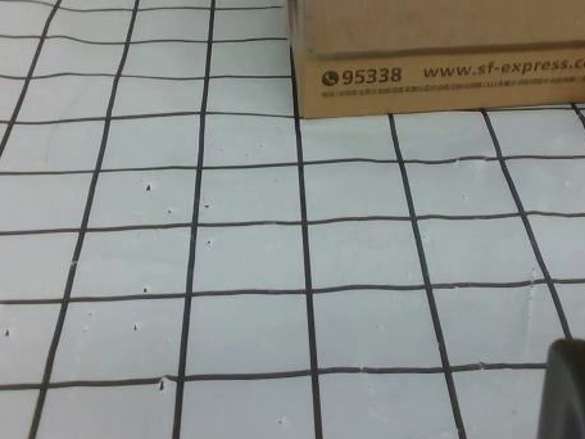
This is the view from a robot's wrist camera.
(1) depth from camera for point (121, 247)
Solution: Maybe 33.3 centimetres.
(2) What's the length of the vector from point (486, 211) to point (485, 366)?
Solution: I get 8.4 centimetres.
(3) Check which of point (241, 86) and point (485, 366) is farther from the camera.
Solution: Point (241, 86) lies farther out.
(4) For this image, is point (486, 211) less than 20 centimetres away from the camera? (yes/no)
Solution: no
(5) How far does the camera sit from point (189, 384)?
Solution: Its depth is about 28.2 centimetres.
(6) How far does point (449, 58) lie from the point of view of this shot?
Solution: Somewhere near 37.3 centimetres.
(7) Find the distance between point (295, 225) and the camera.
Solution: Its depth is about 34.0 centimetres.
